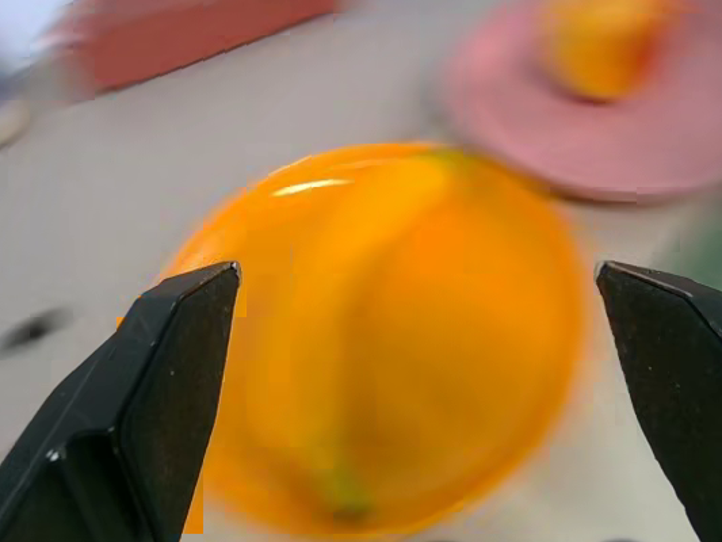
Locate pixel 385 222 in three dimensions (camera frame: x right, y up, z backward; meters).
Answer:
(0.012, 0.025, -0.270)

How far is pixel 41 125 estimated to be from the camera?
1.497ft

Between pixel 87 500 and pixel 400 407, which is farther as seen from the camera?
pixel 400 407

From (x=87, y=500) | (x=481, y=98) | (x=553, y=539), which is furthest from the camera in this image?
(x=481, y=98)

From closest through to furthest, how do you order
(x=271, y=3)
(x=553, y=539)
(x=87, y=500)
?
(x=87, y=500), (x=553, y=539), (x=271, y=3)

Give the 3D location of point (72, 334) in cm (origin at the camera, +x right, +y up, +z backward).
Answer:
(-15.6, -3.4, -29.2)

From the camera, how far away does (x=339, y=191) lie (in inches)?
11.11

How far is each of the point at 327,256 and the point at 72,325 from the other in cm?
15.0

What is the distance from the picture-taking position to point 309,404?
0.220m

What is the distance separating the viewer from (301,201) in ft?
0.938

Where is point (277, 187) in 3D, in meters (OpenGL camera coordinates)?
(-0.046, 0.046, -0.294)

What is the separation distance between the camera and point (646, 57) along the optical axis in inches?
11.49

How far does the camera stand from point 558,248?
0.238 meters

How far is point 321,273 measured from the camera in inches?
10.17

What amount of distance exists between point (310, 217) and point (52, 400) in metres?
0.217

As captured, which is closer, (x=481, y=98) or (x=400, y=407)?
(x=400, y=407)

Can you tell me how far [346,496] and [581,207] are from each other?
0.562 ft

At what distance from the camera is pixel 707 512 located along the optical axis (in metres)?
0.072

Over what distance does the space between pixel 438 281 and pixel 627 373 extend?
15.4 centimetres

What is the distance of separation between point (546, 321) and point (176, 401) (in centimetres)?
17.7

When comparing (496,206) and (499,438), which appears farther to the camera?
(496,206)

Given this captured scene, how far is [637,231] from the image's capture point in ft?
0.788

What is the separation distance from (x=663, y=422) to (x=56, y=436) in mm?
84
